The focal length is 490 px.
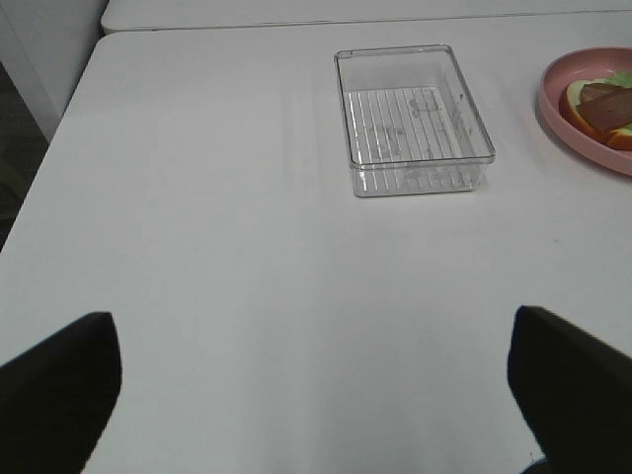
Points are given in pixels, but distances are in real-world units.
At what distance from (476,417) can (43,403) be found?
0.318 metres

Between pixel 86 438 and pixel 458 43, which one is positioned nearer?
pixel 86 438

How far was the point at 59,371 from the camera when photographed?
9.4 centimetres

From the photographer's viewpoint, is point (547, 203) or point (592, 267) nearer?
point (592, 267)

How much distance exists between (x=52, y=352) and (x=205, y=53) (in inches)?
23.80

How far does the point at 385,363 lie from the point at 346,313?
0.166ft

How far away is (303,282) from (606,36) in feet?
1.800

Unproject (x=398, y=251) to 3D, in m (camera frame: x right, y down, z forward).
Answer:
(0.075, 0.032, 0.433)

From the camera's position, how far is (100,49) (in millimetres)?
652

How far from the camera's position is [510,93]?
1.893 feet

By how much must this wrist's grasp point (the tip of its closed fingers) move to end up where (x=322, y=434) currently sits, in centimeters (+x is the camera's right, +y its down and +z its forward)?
(0.6, 11.8, 21.5)

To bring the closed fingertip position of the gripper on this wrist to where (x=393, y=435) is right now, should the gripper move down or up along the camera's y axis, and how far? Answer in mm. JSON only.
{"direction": "down", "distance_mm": 118}

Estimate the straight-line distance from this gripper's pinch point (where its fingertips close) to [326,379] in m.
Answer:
0.255

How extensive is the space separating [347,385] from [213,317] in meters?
0.119

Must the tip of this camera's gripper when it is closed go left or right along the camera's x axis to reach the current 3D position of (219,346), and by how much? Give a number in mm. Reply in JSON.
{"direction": "left", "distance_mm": 73}

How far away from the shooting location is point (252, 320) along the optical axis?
1.287ft

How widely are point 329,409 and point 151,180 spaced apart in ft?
0.946

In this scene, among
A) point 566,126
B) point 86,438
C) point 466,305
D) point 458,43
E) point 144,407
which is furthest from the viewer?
point 458,43

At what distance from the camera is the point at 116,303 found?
404mm

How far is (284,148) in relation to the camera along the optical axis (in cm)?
52.3

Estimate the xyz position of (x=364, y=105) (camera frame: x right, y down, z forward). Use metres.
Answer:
(0.059, -0.129, 0.570)

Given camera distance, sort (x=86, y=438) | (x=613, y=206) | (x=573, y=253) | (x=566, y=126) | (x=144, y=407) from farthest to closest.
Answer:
1. (x=566, y=126)
2. (x=613, y=206)
3. (x=573, y=253)
4. (x=144, y=407)
5. (x=86, y=438)

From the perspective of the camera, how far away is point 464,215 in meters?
0.459

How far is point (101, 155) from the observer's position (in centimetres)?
52.0

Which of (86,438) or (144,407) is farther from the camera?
(144,407)

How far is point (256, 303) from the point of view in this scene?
1.319 feet

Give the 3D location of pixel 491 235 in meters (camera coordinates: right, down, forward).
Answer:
(0.160, 0.018, 0.443)
